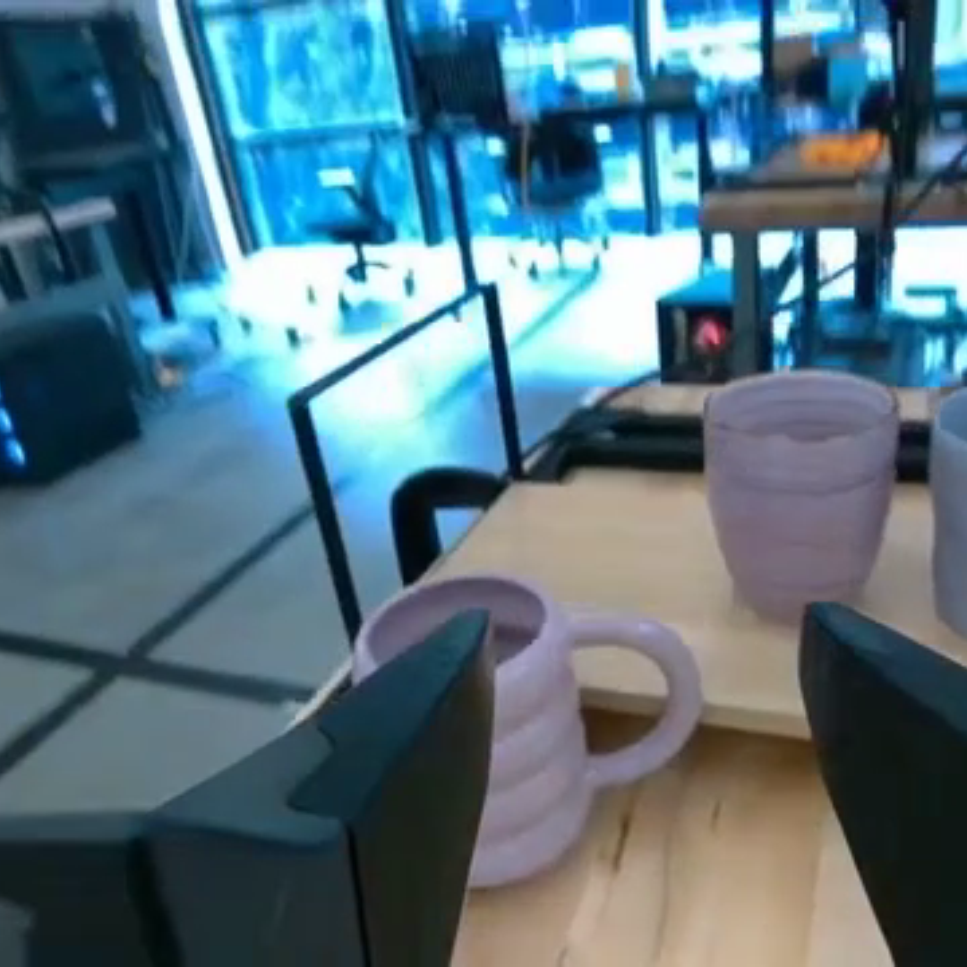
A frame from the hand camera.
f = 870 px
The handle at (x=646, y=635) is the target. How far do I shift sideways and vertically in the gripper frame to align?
right by 2.2 cm, down by 11.8 cm
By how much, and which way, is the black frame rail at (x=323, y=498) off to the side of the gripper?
left by 12.0 cm
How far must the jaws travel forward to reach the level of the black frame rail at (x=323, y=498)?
27.5 cm
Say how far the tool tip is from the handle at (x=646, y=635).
24.4 cm
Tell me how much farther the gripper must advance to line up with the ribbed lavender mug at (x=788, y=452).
24.7 cm
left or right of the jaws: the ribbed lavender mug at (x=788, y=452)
right
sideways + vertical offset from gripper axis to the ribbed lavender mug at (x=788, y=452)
right by 8.2 cm, down by 5.1 cm
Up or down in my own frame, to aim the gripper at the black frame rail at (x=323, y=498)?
down
